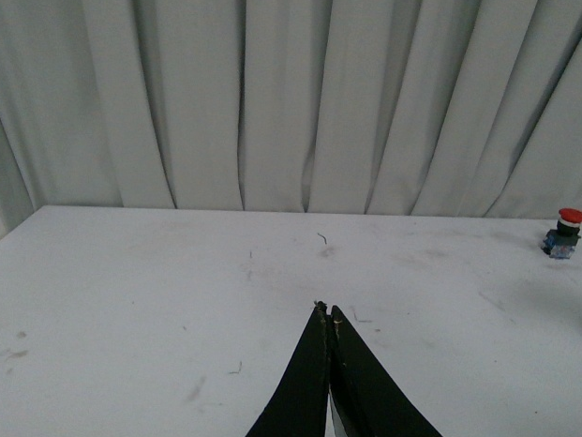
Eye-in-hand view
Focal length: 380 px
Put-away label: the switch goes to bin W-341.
> Under 30 centimetres from the camera, the point at (73,79)?
no
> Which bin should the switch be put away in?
Bin W-341
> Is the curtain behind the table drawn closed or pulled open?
Drawn closed
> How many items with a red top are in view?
One
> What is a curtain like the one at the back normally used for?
Blocking light or view
